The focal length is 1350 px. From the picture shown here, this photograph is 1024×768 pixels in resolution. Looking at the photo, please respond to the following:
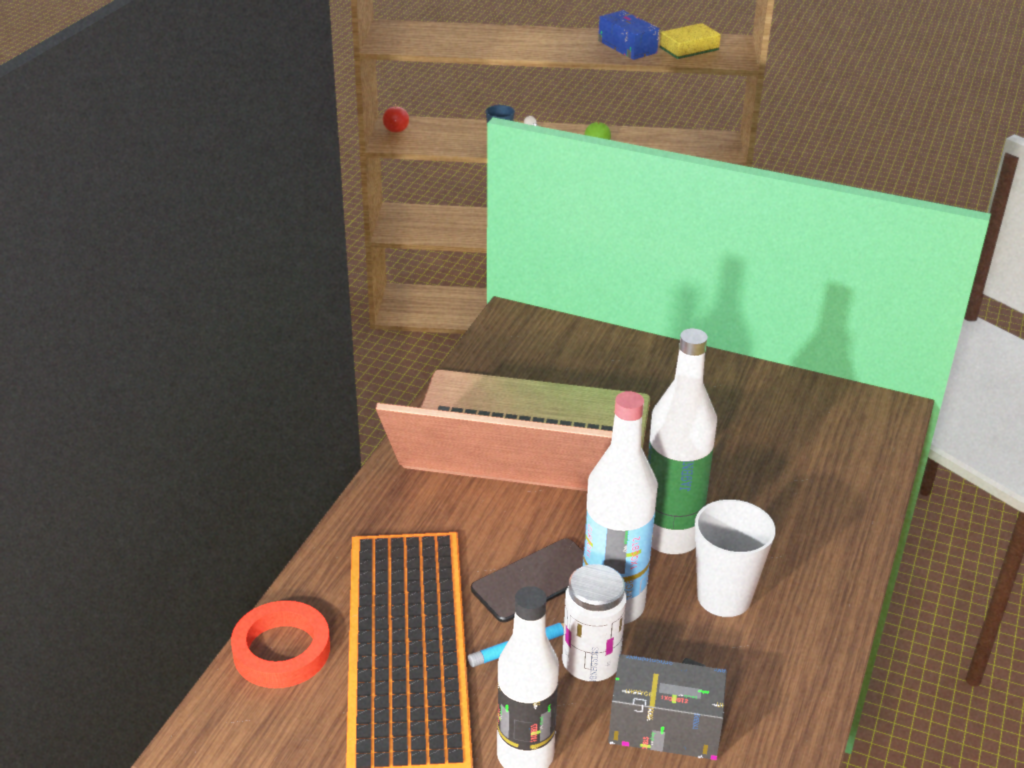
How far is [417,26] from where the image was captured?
3.123 meters

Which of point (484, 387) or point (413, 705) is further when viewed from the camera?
point (484, 387)

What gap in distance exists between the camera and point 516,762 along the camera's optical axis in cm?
139.4

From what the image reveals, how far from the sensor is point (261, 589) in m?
2.225

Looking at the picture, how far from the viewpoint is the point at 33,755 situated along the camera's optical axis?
1.716 meters

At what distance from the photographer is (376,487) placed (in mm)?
1761

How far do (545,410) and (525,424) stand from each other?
0.951 feet

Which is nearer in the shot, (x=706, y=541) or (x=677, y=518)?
(x=706, y=541)

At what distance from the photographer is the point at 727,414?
189.5 cm

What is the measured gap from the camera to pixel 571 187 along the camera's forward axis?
1963mm

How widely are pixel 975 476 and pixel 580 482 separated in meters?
0.914

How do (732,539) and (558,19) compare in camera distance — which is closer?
(732,539)

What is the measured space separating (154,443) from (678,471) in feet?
2.324

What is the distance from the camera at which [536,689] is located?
1325 mm

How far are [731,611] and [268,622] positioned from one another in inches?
21.14

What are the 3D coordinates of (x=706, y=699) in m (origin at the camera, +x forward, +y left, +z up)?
(1.400, -0.201, -0.327)

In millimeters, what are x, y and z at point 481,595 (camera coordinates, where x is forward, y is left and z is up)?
(1598, 36, -250)
